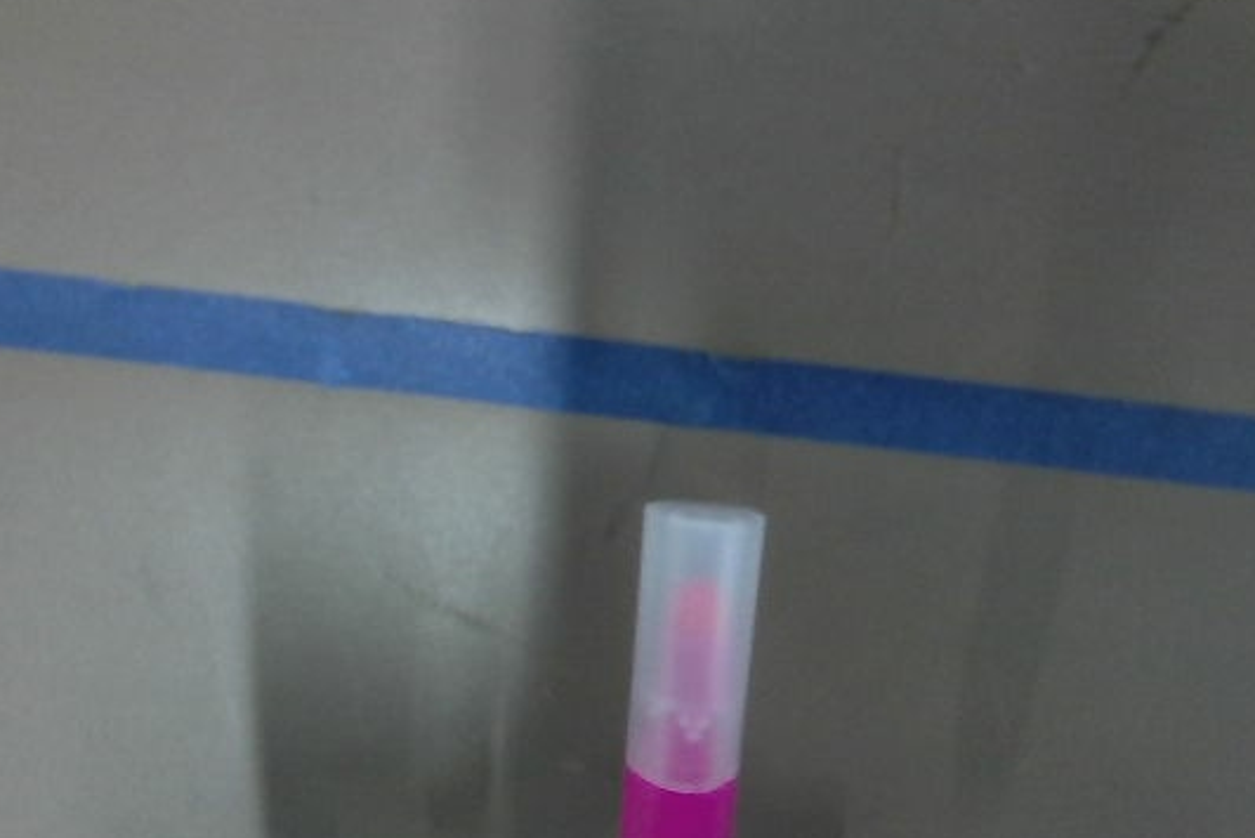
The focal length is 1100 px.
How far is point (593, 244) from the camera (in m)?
0.143
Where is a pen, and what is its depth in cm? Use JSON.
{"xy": [701, 551], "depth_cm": 14.6}
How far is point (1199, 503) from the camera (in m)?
0.154
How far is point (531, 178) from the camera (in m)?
0.140
